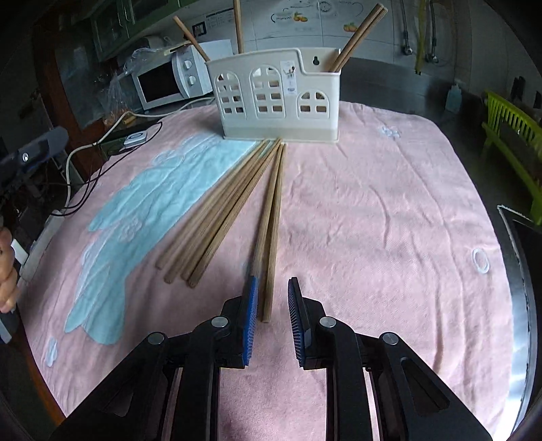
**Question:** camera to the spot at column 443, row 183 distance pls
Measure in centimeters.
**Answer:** The spot at column 443, row 183 sits about 20.2 cm away.

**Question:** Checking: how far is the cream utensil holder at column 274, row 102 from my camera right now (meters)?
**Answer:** 0.252 m or so.

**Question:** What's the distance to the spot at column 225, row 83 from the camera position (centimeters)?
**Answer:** Approximately 24.8 cm.

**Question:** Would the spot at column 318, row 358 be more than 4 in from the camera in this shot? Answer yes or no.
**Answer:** no

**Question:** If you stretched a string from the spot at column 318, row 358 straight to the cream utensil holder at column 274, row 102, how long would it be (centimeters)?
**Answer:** It's about 29.4 cm.

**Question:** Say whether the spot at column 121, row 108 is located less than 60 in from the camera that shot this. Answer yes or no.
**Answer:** yes

